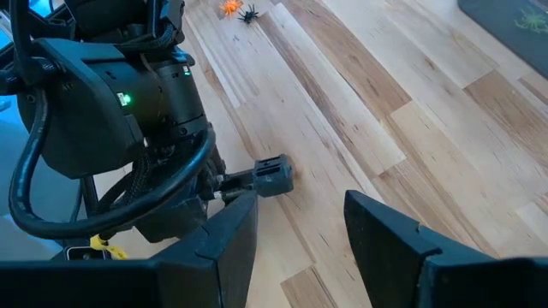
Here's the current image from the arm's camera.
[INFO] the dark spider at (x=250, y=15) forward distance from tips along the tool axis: 35 centimetres.
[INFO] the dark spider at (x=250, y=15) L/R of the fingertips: Left.
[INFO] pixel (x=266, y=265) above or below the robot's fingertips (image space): Below.
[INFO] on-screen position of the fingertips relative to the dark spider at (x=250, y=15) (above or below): Below.
